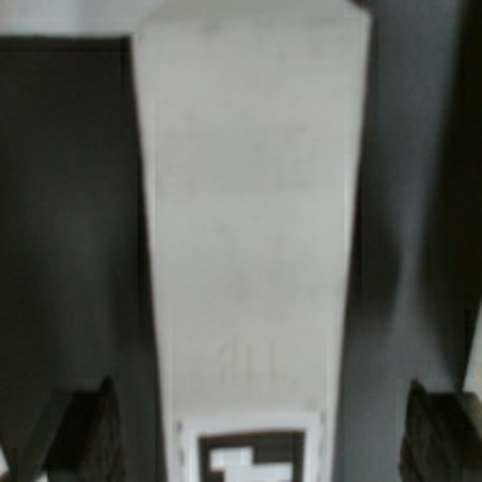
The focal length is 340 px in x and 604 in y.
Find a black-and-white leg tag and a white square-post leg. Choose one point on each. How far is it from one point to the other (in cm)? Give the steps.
Black-and-white leg tag: at (242, 457), depth ~ 6.3 cm
White square-post leg: at (248, 237), depth ~ 5.2 cm
Offset across the image ~ 2.3 cm
Depth offset = 6.3 - 5.2 = 1.1 cm
Total distance = sqrt(offset across the image**2 + depth offset**2) = sqrt(2.3**2 + 1.1**2) = 2.5 cm
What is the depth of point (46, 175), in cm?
8.1
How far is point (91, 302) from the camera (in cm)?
9.0
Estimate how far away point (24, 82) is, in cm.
7.5
